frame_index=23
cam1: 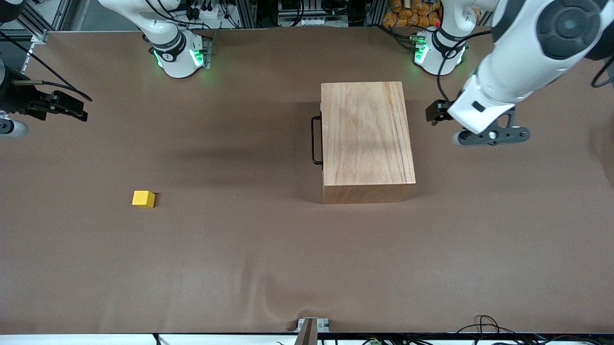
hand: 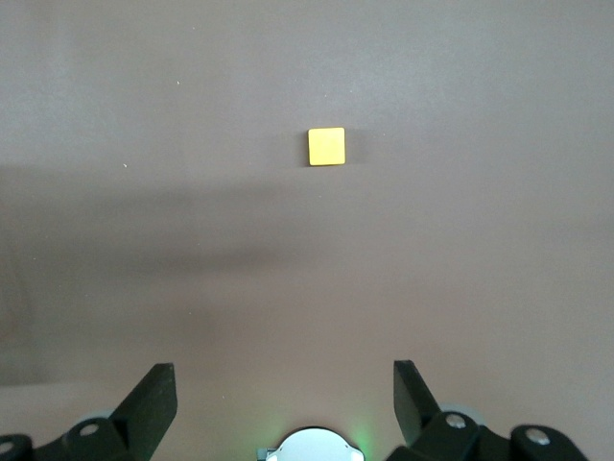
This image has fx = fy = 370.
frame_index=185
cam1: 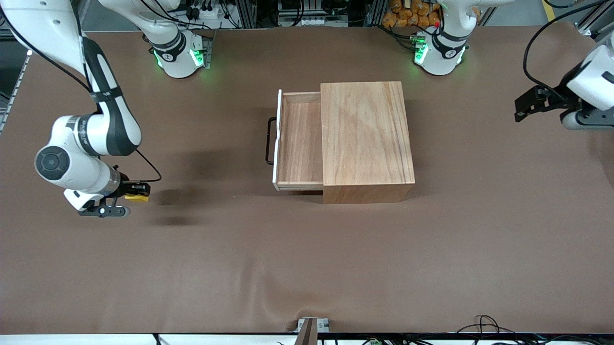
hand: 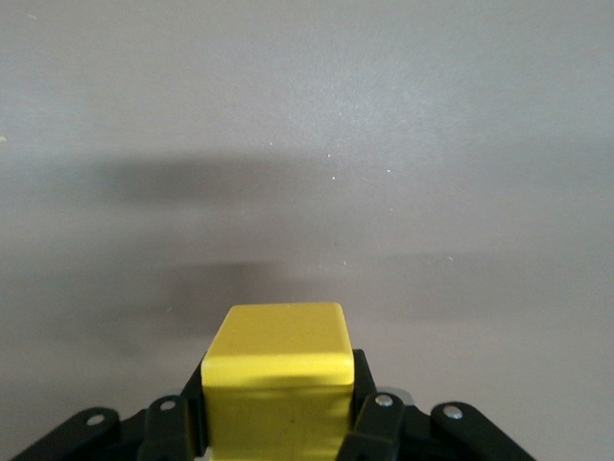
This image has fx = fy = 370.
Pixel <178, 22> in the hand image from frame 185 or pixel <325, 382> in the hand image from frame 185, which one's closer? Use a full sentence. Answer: Of the two, pixel <325, 382> in the hand image from frame 185 and pixel <178, 22> in the hand image from frame 185, the one nearest the camera is pixel <325, 382> in the hand image from frame 185.
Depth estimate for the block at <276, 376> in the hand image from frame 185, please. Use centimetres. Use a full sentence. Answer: The image puts the block at <276, 376> in the hand image from frame 185 at a depth of 11.7 cm.
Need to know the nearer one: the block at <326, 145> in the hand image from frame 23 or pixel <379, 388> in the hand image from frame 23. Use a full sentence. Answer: In the depth comparison of the block at <326, 145> in the hand image from frame 23 and pixel <379, 388> in the hand image from frame 23, the closer one is the block at <326, 145> in the hand image from frame 23.
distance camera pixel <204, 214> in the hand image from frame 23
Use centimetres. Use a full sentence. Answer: Relative to the camera, pixel <204, 214> in the hand image from frame 23 sits at a depth of 58.9 cm.
